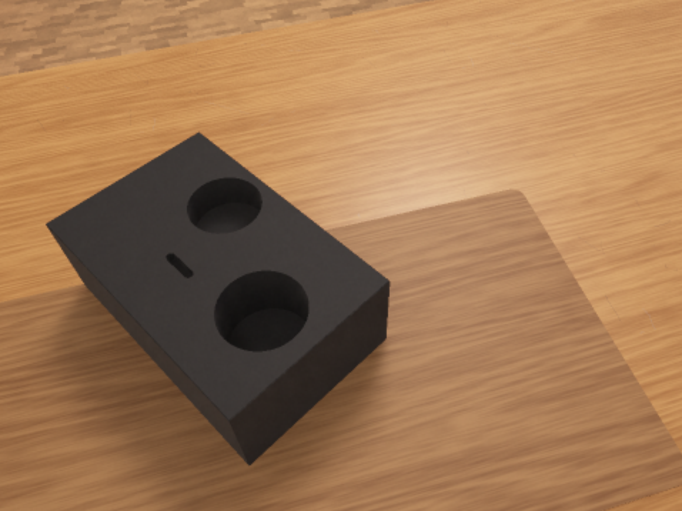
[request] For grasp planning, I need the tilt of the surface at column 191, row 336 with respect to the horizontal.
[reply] about 0°
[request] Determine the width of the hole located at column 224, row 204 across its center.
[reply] about 0.04 metres
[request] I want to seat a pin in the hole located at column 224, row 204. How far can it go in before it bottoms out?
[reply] about 0.02 metres
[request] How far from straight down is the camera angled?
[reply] about 37°
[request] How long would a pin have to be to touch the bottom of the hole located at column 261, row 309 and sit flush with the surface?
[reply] about 0.03 metres
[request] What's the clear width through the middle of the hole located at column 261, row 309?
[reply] about 0.04 metres
